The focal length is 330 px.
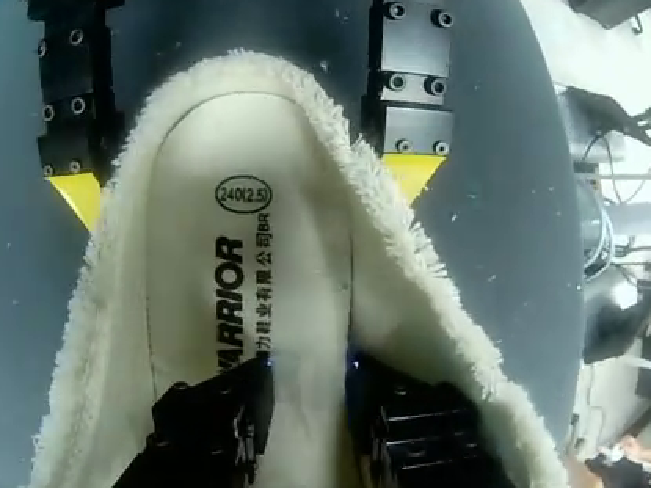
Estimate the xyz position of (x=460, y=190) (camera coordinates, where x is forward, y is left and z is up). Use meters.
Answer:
(0.163, -0.071, 0.027)

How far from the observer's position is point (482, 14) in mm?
170

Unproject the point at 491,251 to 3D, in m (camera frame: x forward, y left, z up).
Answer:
(0.164, -0.090, -0.005)

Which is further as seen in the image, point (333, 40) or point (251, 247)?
point (333, 40)

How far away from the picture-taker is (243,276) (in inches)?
4.06

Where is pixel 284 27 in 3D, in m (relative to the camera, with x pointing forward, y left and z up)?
(0.147, 0.020, 0.114)

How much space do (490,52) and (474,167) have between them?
0.285 ft

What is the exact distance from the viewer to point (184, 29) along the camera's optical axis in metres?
0.13

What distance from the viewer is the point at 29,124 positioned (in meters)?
0.11

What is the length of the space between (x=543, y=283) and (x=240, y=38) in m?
0.22

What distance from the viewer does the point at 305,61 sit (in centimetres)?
14.8

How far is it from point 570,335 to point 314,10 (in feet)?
0.86

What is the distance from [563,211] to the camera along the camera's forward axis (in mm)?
181

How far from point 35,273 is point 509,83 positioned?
0.29m

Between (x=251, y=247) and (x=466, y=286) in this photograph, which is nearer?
(x=251, y=247)

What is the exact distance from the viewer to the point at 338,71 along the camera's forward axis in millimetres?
152

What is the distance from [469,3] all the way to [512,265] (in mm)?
175

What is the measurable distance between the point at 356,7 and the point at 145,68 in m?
0.12

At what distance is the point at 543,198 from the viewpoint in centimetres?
18.0

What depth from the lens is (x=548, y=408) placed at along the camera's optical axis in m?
0.17

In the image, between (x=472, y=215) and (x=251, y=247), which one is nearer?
(x=251, y=247)
